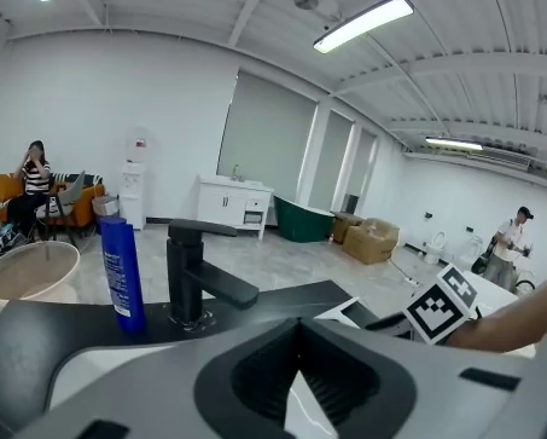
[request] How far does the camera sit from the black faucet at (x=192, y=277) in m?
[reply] 0.24 meters.
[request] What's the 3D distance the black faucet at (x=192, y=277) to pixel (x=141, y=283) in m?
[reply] 1.50 meters.
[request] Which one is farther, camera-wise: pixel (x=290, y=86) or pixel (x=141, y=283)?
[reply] Pixel (x=290, y=86).
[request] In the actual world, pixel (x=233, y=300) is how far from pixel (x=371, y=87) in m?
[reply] 3.61 meters.
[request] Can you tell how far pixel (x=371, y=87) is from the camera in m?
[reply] 2.43 meters.
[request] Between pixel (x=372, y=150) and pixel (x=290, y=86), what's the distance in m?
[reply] 2.46 meters.
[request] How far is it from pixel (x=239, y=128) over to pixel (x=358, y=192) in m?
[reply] 2.99 meters.
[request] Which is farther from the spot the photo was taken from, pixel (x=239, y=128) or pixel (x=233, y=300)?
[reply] Pixel (x=239, y=128).
